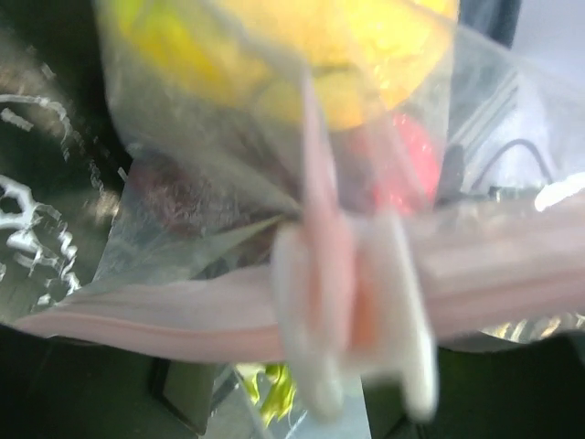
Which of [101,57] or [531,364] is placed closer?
[531,364]

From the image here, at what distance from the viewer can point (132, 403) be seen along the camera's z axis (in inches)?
2.49

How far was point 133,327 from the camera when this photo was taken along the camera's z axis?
7.9 centimetres

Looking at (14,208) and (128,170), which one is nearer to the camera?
(14,208)

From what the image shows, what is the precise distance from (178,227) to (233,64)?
91 millimetres

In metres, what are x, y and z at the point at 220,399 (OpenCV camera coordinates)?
(-0.060, 0.144, 0.289)

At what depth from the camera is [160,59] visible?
0.149m

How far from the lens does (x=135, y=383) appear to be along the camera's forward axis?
6.3cm

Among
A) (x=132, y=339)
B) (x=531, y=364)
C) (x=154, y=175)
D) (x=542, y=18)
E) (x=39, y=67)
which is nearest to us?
(x=531, y=364)

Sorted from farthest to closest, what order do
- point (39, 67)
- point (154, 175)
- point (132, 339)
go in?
point (154, 175)
point (39, 67)
point (132, 339)

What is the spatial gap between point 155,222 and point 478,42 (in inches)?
14.74

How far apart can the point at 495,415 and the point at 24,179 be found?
0.625ft

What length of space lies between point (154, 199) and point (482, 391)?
178 mm

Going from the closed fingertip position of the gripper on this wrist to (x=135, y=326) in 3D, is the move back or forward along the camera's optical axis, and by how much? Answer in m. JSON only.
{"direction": "back", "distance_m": 0.070}

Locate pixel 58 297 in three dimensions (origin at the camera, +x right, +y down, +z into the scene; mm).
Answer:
(-121, 39, 182)

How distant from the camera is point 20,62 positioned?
0.481ft

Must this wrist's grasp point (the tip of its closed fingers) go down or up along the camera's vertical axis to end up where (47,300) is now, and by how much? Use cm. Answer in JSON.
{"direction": "down", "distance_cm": 2.0}

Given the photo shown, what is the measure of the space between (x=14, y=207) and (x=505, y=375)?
19.2 centimetres

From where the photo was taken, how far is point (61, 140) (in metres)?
0.164

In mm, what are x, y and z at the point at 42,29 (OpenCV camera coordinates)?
(-106, -81, 148)

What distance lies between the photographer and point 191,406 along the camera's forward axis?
0.097 meters

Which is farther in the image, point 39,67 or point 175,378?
point 39,67

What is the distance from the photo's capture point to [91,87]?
0.546ft

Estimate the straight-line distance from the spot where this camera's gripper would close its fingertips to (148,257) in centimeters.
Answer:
9.2

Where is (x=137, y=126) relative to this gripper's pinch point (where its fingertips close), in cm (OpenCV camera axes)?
(-7.5, -6.7, 2.5)

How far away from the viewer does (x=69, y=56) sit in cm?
15.7

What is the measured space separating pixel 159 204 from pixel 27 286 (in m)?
0.073
